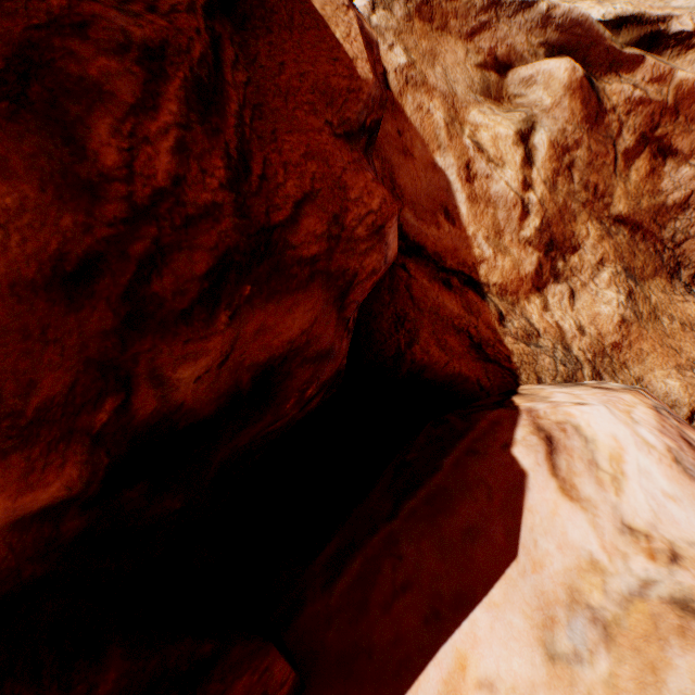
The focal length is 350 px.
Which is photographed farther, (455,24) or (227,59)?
(455,24)

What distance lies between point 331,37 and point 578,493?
6585 millimetres

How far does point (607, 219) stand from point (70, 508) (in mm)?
11010

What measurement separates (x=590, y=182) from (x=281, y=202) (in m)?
8.14

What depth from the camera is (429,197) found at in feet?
24.7

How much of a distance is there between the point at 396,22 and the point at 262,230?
273 inches

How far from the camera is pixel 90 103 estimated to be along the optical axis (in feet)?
7.30

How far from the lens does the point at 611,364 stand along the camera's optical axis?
27.9 ft

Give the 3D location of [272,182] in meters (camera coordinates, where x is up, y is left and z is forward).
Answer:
(1.63, 0.75, 3.45)

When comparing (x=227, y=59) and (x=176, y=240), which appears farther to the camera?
(x=227, y=59)

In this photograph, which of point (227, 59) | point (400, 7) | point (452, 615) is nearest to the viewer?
point (227, 59)

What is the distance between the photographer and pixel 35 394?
2.15 meters

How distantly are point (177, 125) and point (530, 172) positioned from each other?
7.61 metres

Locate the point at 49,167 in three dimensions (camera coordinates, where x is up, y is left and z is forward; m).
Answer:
(1.04, 1.72, 2.01)

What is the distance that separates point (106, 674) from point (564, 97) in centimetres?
1088

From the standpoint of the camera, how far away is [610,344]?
8445 millimetres

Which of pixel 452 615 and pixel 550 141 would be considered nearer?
pixel 452 615

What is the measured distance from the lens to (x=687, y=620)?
3447mm

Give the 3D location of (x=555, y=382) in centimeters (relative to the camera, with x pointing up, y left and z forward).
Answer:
(-82, -483, 807)

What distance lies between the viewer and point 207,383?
329cm

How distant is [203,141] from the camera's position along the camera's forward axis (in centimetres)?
280

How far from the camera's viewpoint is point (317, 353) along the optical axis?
4.32 metres

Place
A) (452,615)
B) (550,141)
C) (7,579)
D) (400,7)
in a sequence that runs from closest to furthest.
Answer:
(7,579), (452,615), (400,7), (550,141)
